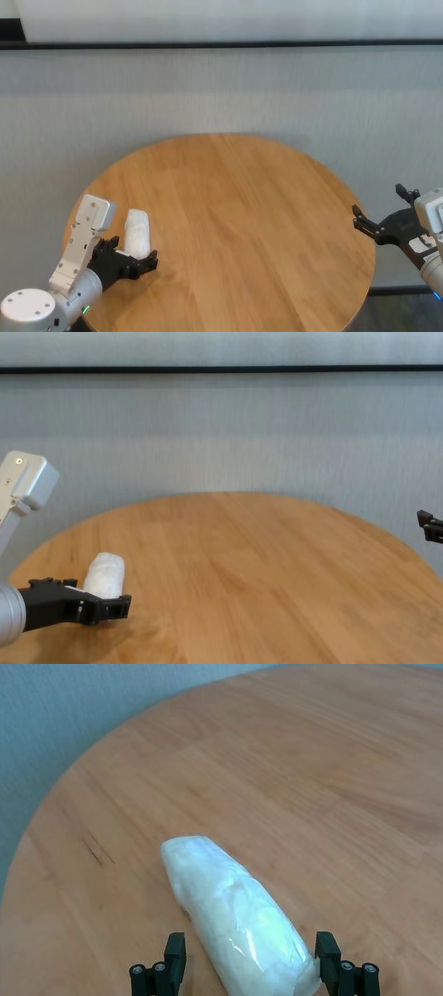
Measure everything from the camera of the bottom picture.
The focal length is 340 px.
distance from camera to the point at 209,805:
29.7 centimeters
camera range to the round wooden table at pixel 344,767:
31.8 centimeters
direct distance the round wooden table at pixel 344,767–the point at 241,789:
10.2 centimeters
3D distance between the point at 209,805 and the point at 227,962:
15.8 centimeters
